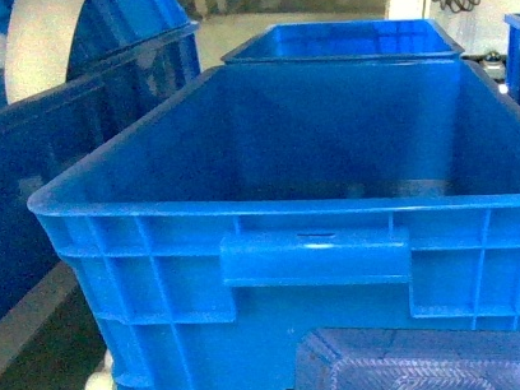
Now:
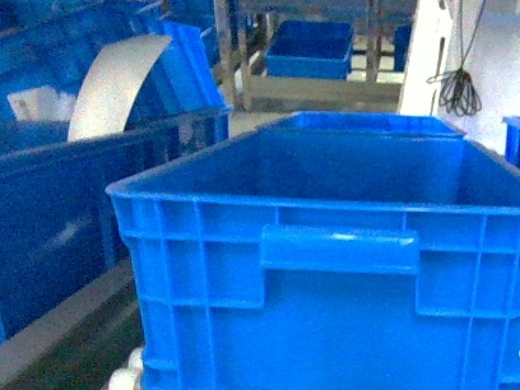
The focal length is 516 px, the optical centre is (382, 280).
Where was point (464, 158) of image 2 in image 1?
[462, 84]
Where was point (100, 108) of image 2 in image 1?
[33, 55]
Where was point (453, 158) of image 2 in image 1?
[449, 85]
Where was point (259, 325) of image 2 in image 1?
[235, 337]
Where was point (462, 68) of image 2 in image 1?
out of view
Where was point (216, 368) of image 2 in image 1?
[194, 382]
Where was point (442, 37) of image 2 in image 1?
out of view
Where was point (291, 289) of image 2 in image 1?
[265, 300]
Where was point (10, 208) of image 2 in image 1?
out of view
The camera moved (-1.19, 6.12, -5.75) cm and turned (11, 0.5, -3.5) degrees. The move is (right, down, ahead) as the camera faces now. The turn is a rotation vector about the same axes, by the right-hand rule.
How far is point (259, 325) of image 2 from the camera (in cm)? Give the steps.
In image 1: (235, 337)
Lens distortion: small
Corrected for the turn = (235, 337) rotated by (-11, -0.5, 3.5) degrees = (218, 431)
Disparity in y = 431 - 325 = 106 px
Pixels from centre = 431 - 280 = 151 px
Depth = (focal length · move down - pixels from centre · move ahead) / disparity = (516 · 6.12 - 151 · (-5.75)) / 106 = (3157.92 - (-868.25)) / 106 = 4026.17 / 106 = 38.0 cm
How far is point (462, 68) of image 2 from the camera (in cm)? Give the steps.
In image 1: out of view, so can't triangulate
Estimated depth ≈ 146.4 cm
